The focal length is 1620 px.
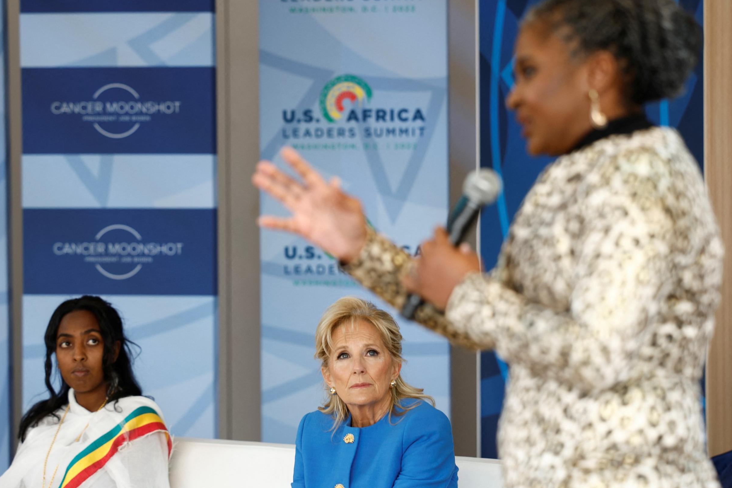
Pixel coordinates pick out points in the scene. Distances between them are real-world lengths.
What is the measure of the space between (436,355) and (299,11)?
6.51 ft

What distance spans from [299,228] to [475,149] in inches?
249

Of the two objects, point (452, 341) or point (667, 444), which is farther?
point (452, 341)

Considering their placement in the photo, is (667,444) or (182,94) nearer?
(667,444)

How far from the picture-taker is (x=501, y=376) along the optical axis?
846cm

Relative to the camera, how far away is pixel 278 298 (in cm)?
878

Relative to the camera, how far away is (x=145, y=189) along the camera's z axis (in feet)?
29.4

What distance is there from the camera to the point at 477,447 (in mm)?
8518

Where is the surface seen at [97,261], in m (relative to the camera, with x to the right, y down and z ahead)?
(-1.49, 0.10, 9.01)

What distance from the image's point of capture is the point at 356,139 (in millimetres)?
8749

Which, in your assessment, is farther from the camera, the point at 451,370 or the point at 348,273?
the point at 451,370

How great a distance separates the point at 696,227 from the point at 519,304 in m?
0.24

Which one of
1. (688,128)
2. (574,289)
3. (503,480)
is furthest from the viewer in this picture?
(688,128)

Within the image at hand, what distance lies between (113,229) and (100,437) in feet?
11.5

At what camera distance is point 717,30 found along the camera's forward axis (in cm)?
790

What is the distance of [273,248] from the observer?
345 inches

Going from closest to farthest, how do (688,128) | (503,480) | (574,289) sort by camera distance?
1. (574,289)
2. (503,480)
3. (688,128)

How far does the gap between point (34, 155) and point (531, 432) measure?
7140 millimetres

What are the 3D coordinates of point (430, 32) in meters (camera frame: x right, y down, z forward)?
(0.34, -1.11, 8.52)

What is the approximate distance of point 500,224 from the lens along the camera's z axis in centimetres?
845

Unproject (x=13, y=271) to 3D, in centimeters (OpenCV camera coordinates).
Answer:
(-196, 15, 903)

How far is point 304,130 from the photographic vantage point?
8.77 meters

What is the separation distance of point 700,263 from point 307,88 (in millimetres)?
6763
